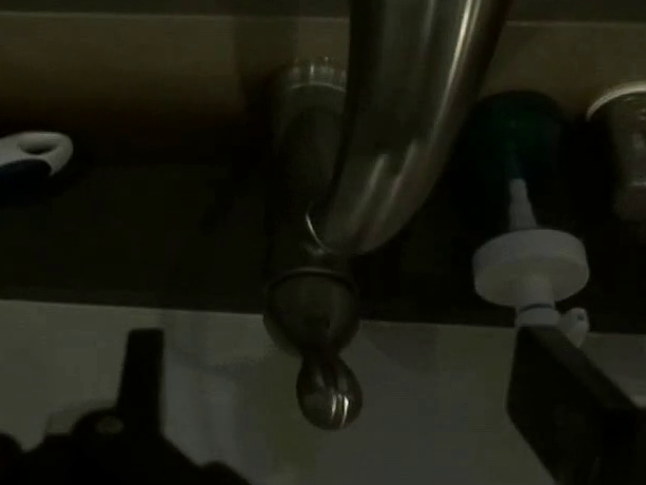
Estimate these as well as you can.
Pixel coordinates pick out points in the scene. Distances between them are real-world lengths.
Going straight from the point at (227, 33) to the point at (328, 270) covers 15.1 cm.
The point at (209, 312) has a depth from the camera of 50.2 cm.
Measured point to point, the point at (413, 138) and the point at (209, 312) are 29.3 cm apart.
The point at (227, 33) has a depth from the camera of 43.7 cm.
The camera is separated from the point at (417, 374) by 49.7 cm.
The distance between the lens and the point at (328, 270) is 38.8 cm.
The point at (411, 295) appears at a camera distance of 50.7 cm.
